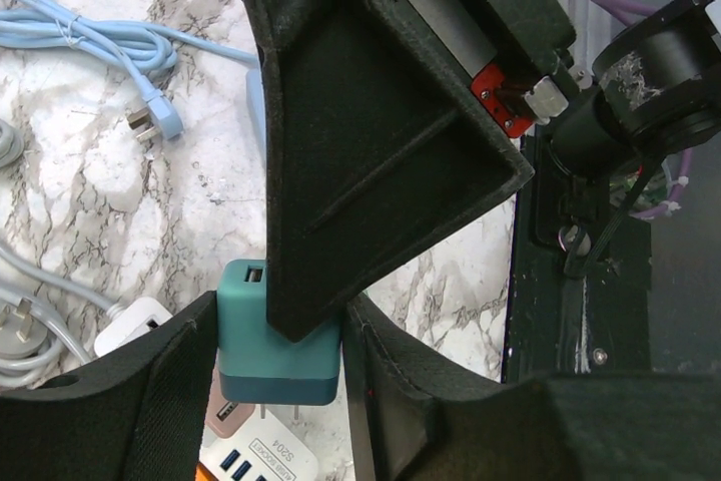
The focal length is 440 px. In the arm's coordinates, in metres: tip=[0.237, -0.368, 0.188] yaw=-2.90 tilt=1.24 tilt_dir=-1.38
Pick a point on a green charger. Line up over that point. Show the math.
Green charger: at (277, 371)
Going straight down, the gripper lands at: (280, 299)
Error right in the image: about -0.001 m
Error up in the image: about -0.024 m
Image right, in the arm's axes = (cos(yaw), sin(yaw)) = (cos(-2.90), sin(-2.90)) = (-0.971, -0.239)
Image up, in the arm's axes = (-sin(yaw), cos(yaw)) = (0.239, -0.971)
Move = error right * image right + error up * image up = -0.001 * (-0.971, -0.239) + (-0.024) * (0.239, -0.971) = (-0.005, 0.024) m
New position = tip + move = (0.237, -0.368) + (-0.005, 0.024) = (0.232, -0.344) m
Length of the move = sqrt((-0.005)^2 + 0.024^2) = 0.025 m
Lined up before the move (within 0.02 m)? 0.025 >= 0.02, so no
